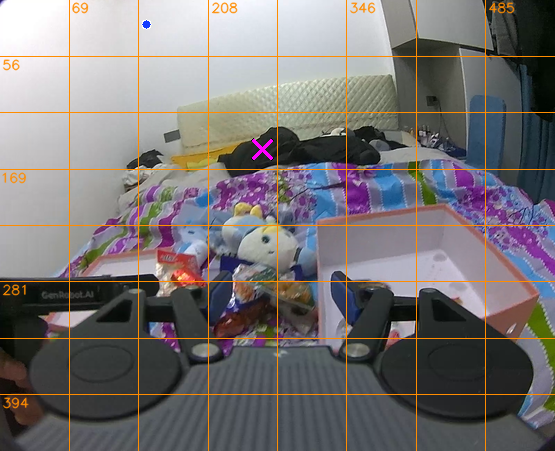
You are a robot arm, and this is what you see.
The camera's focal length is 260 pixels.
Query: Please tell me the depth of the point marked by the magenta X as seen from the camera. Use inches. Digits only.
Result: 44.1
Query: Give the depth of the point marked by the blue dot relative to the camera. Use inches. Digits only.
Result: 65.9
